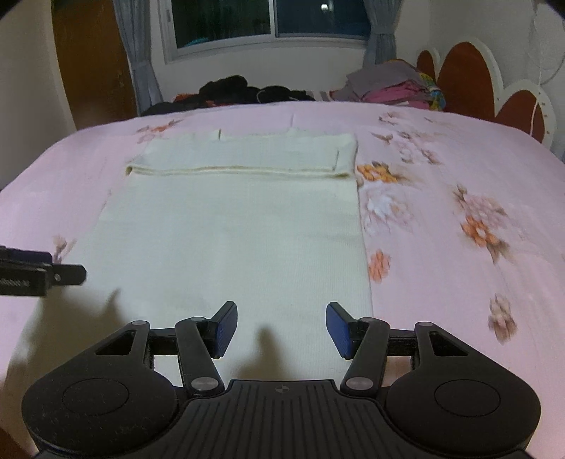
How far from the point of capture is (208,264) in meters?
0.259

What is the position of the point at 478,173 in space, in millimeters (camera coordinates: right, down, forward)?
(375, -134, 386)

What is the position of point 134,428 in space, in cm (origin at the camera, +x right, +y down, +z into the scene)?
(-2.9, 3.7, 3.7)

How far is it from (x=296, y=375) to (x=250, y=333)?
0.169ft

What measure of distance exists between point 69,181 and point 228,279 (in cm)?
50.2

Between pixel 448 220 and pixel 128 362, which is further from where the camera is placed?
pixel 448 220

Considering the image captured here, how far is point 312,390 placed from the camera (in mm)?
55

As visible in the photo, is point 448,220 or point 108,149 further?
point 108,149

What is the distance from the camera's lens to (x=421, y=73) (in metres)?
1.276

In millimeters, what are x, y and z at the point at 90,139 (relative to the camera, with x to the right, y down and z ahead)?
(-591, -323, 610)

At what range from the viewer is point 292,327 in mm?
208

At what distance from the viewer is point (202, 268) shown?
256mm

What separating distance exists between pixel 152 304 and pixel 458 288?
30.5cm

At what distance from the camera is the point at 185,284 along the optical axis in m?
0.242

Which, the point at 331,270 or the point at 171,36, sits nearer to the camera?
the point at 331,270

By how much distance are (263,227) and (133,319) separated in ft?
0.560

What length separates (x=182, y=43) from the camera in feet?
5.205

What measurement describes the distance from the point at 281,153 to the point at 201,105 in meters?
1.124

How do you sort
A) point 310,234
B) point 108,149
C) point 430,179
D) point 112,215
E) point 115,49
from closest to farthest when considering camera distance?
point 310,234, point 112,215, point 430,179, point 108,149, point 115,49

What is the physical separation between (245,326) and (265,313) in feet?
0.067

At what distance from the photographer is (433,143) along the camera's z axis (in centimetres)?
47.1

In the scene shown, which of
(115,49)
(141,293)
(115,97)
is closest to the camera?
(141,293)

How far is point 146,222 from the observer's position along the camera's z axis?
0.316m
